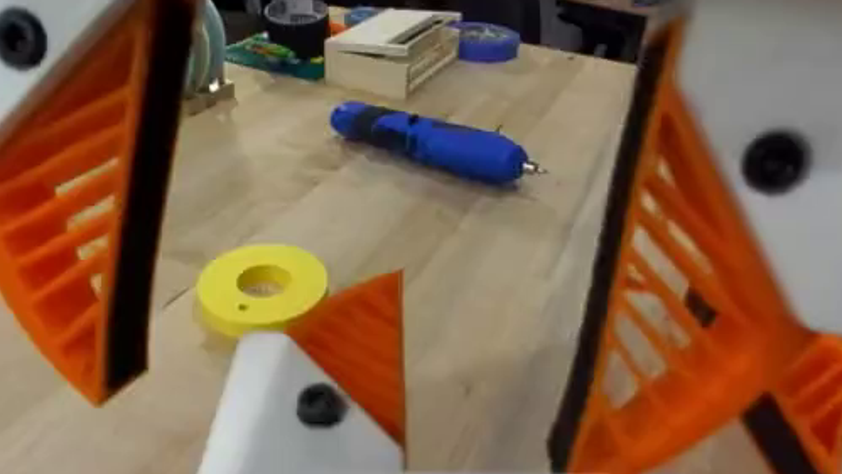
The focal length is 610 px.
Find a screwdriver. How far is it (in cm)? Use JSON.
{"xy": [478, 154], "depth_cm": 56.5}
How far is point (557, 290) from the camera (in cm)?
45.9
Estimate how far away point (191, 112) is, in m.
0.68
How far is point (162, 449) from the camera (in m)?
0.33
